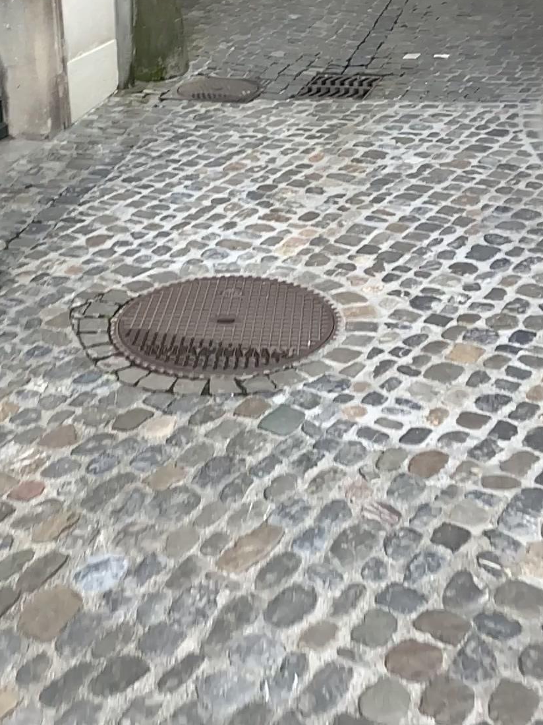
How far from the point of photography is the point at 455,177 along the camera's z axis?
4.47m

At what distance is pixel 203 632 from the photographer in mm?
2060

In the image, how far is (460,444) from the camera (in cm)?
266

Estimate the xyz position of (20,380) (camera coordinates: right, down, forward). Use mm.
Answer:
(-723, 52, 2991)

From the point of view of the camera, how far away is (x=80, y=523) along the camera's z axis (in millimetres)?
2385

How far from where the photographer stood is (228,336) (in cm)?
320

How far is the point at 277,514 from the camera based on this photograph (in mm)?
2414

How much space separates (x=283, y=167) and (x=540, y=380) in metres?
2.06

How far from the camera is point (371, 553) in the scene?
7.48 feet

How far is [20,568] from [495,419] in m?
1.27

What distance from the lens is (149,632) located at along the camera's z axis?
6.76 feet

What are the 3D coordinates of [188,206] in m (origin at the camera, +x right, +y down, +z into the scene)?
(-0.34, -0.63, 4.24)

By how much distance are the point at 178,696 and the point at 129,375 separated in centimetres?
127

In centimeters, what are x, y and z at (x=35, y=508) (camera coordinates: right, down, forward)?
(-55, 34, 243)

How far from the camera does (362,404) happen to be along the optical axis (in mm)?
2842
